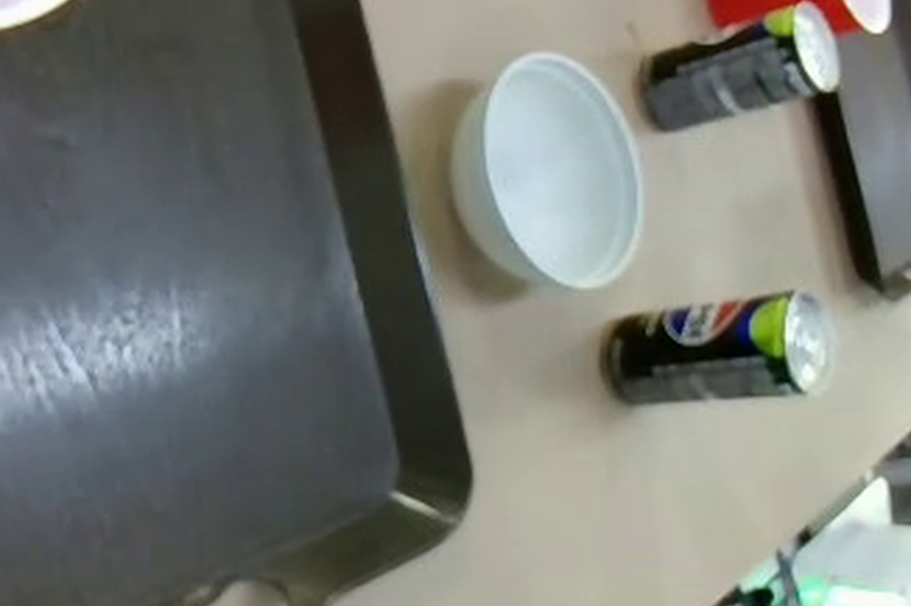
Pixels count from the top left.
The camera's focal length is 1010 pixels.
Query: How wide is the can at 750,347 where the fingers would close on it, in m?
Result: That'd be about 0.048 m.
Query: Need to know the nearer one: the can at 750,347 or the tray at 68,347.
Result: The tray is the nearer one.
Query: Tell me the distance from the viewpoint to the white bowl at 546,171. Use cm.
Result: Somewhere near 51.8 cm.
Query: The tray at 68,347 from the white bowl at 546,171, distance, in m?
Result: Approximately 0.268 m.
